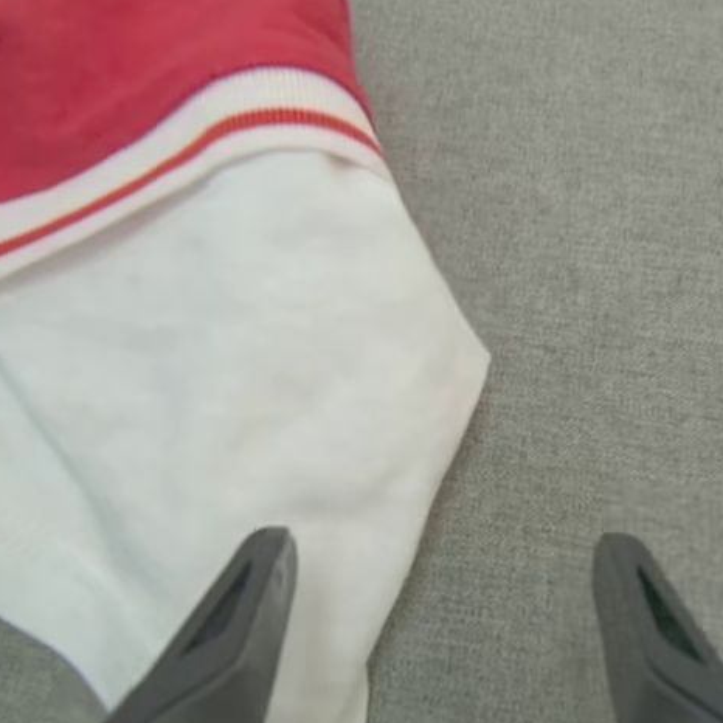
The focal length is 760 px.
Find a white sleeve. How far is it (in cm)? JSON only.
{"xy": [202, 385], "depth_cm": 12.2}
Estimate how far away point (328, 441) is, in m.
0.12
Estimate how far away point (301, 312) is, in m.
0.12
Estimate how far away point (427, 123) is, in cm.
19.4
